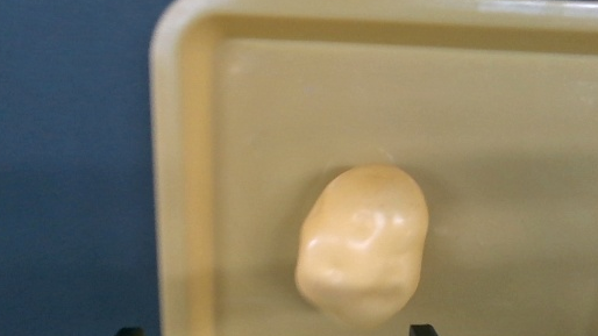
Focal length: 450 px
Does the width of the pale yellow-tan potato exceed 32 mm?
yep
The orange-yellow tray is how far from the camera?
250 mm
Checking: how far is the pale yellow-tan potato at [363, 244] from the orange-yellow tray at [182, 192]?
104 mm
